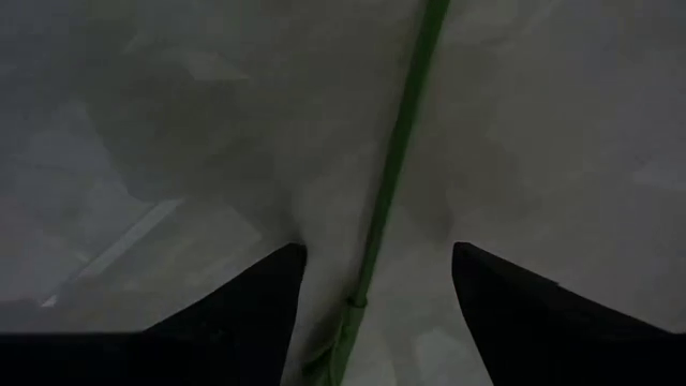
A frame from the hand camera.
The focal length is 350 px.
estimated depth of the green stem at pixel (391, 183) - 10.7 centimeters
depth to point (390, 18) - 8.3 centimeters
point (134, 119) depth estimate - 8.7 centimeters
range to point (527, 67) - 9.4 centimeters
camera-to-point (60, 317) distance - 11.8 centimeters
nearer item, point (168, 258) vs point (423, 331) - point (168, 258)
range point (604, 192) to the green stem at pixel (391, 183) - 7.8 centimeters
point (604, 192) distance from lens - 12.1 centimeters
